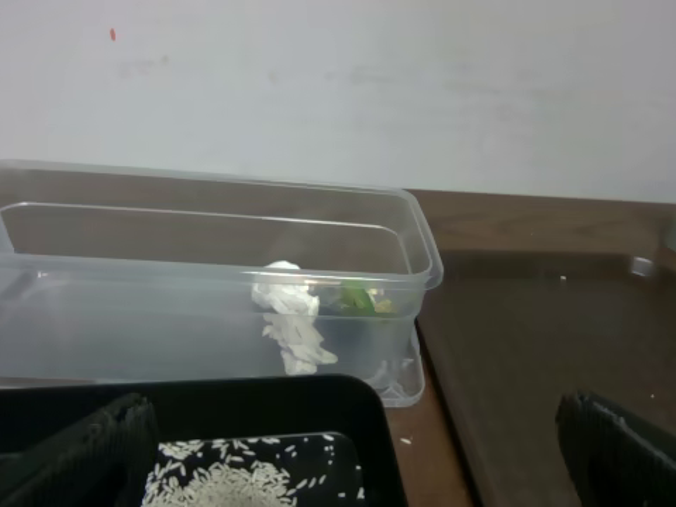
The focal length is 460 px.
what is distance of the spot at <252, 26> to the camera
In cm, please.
The spot at <252, 26> appears at a camera distance of 50.9 cm.
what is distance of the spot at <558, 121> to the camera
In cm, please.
The spot at <558, 121> appears at a camera distance of 58.3 cm.
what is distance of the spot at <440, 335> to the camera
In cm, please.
The spot at <440, 335> appears at a camera distance of 36.3 cm.
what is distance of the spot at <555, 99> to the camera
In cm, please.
The spot at <555, 99> appears at a camera distance of 56.9 cm.
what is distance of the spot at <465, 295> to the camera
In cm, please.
The spot at <465, 295> appears at a camera distance of 41.3 cm.
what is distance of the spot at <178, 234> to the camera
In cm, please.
The spot at <178, 234> appears at a camera distance of 37.2 cm.
